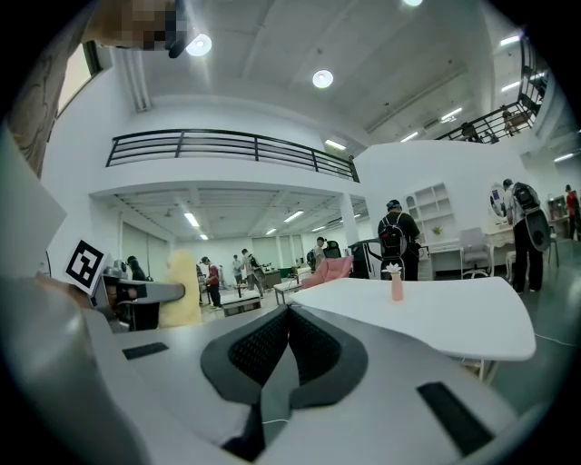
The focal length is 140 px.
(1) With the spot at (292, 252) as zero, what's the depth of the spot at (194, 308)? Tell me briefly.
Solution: Roughly -5.84 m.
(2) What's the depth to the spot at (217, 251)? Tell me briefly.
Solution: Approximately 5.70 m.
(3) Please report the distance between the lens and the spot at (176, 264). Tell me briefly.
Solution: That's 0.21 m.
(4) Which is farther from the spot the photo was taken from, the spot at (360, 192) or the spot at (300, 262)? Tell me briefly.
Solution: It's the spot at (300, 262).
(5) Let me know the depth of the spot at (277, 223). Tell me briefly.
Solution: About 5.44 m from the camera.
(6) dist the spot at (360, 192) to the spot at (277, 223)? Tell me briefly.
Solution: Straight line: 3.23 m.
